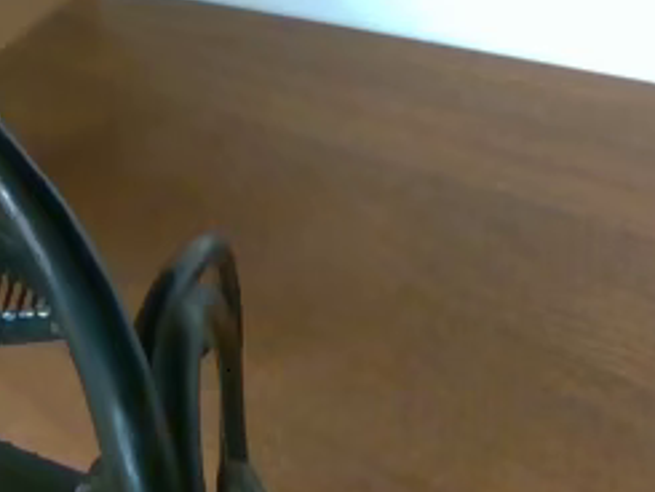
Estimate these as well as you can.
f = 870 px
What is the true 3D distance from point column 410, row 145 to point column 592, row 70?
about 158 millimeters
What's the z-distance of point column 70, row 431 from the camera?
about 591 millimeters
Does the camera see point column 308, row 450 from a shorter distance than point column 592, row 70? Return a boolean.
true
